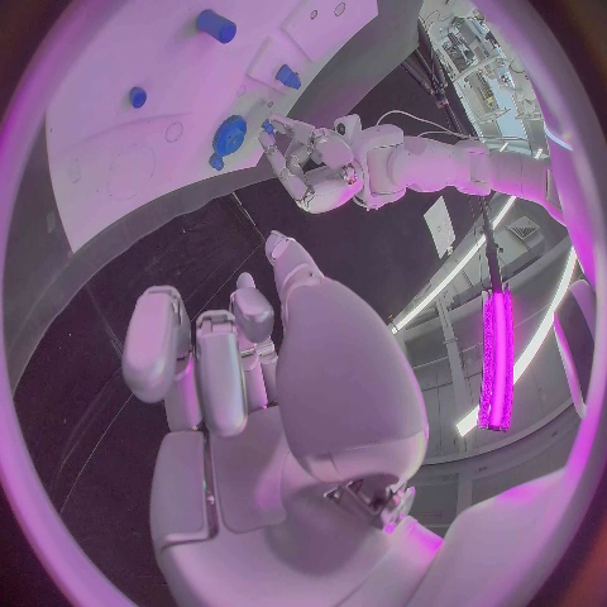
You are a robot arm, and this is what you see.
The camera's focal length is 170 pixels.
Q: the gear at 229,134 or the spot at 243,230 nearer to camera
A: the gear at 229,134
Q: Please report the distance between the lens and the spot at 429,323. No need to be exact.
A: around 249 cm
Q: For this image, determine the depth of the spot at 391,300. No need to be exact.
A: around 107 cm
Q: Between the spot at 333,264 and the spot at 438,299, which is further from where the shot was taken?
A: the spot at 438,299
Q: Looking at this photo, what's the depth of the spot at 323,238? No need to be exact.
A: around 100 cm
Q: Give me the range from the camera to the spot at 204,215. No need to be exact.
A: around 77 cm
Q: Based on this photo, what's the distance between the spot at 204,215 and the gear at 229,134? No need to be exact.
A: around 70 cm
